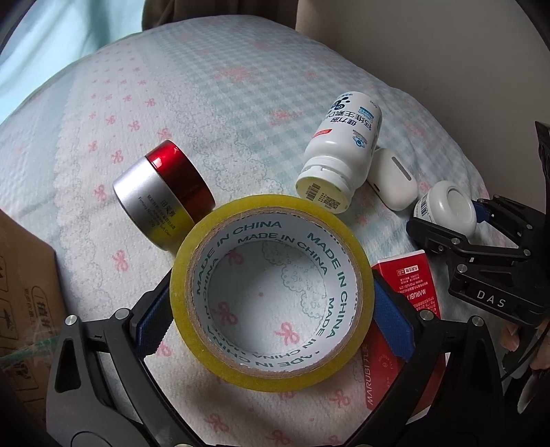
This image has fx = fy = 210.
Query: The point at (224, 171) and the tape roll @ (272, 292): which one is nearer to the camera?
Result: The tape roll @ (272, 292).
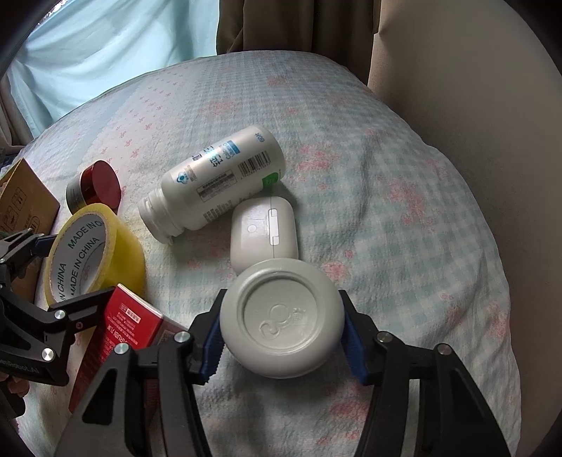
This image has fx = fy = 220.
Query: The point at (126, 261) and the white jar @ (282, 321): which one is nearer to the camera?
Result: The white jar @ (282, 321).
